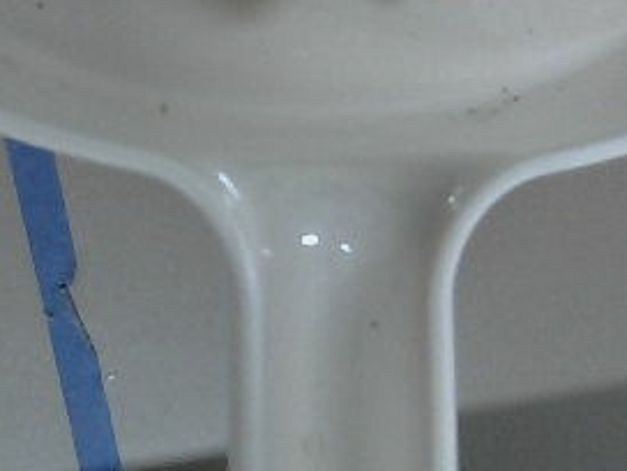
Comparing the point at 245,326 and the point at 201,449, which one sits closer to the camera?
the point at 245,326

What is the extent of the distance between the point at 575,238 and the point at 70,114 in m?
0.118

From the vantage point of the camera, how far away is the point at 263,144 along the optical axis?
198mm

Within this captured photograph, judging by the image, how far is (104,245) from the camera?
24.1 centimetres

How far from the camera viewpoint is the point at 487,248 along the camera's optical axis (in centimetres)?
24.7

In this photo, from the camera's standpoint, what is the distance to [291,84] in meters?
0.216

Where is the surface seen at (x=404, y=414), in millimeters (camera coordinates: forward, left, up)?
(152, -13, -25)

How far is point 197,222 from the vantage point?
0.241 meters

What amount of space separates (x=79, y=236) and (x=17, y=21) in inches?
1.99

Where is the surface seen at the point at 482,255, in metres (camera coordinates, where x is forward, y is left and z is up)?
(0.247, -0.039, -0.005)

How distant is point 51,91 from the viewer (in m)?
0.209

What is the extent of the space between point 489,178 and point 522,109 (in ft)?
0.154

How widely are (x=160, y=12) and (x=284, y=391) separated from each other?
0.099m

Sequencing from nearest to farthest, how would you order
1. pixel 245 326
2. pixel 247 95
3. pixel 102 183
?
pixel 245 326
pixel 247 95
pixel 102 183

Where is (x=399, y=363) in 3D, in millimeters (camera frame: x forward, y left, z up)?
(154, -12, -18)

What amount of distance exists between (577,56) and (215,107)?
73 millimetres

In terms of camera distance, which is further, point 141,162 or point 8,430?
point 8,430

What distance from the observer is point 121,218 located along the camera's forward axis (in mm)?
240

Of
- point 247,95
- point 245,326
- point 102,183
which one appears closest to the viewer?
point 245,326

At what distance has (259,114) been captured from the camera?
0.701 ft

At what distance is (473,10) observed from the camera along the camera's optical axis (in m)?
0.221

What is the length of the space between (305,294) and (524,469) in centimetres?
12.7

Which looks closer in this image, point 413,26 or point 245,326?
point 245,326
